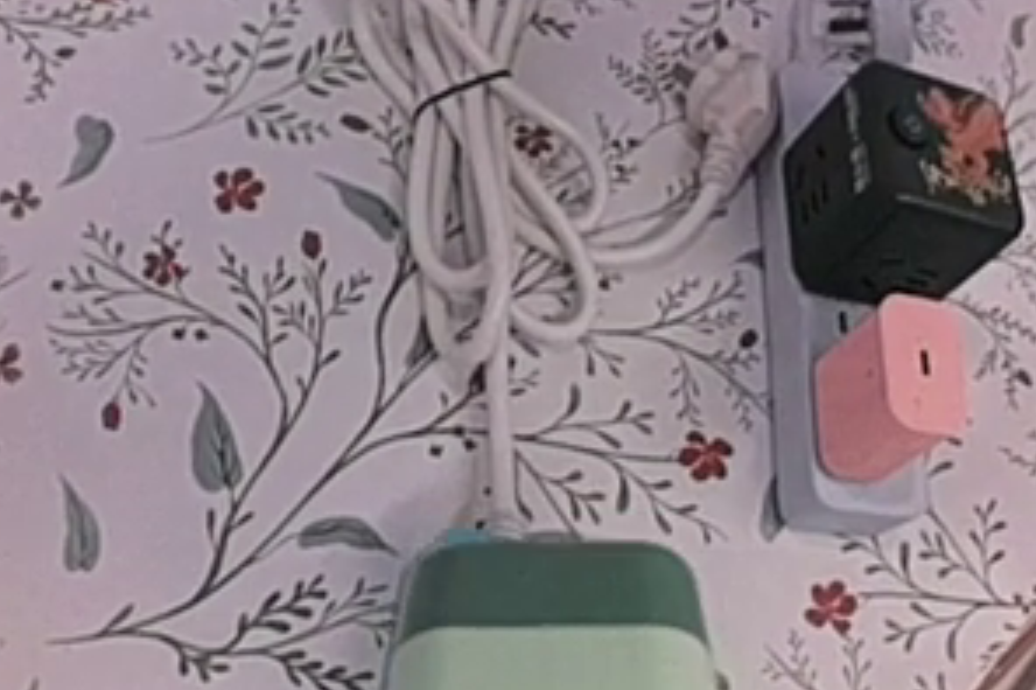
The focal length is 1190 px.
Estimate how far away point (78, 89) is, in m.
0.360
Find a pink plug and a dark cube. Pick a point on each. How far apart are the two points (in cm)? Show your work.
Pink plug: at (897, 387), depth ≈ 31.9 cm
Dark cube: at (904, 176), depth ≈ 33.7 cm
Difference across the image ≈ 6.0 cm
Depth difference = 33.7 - 31.9 = 1.8 cm
Distance = √(difference across the image² + depth difference²) = √(6.0² + 1.8²) = 6.3 cm
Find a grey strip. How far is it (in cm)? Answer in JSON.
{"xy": [810, 492], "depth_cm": 35.2}
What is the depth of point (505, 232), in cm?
37.2
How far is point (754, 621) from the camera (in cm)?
35.0
